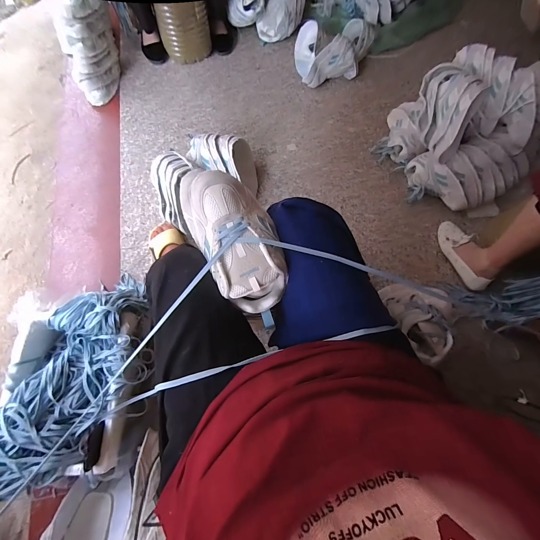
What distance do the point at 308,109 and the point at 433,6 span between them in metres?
0.833

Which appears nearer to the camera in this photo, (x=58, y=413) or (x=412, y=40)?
(x=58, y=413)

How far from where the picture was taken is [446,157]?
875 mm

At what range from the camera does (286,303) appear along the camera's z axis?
46.7cm

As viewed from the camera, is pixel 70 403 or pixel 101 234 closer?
pixel 70 403

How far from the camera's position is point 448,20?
1.283 metres

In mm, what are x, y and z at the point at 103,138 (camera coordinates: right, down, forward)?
(-611, -483, 1042)

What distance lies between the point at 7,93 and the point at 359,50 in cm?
140.8

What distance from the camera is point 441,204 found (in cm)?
96.2

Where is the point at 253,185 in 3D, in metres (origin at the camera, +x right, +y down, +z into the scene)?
(-0.056, -0.292, 0.976)

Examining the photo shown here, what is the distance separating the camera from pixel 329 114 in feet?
3.647

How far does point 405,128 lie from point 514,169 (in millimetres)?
381

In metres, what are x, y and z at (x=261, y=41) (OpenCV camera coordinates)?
(-0.037, -0.975, 1.207)

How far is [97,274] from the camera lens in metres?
0.884

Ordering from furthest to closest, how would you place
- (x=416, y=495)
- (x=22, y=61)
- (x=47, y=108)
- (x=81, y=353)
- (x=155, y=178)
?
1. (x=22, y=61)
2. (x=47, y=108)
3. (x=155, y=178)
4. (x=81, y=353)
5. (x=416, y=495)

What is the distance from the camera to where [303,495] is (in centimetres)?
20.7

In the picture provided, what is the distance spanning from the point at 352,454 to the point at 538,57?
192.2 centimetres

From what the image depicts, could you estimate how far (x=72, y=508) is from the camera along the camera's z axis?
0.620 m

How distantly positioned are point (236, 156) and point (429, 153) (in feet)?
2.015

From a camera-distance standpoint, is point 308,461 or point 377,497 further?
point 308,461

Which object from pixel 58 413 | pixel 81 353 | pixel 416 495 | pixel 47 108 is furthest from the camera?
pixel 47 108

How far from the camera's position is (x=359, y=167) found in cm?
103.7

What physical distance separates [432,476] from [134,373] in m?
0.657
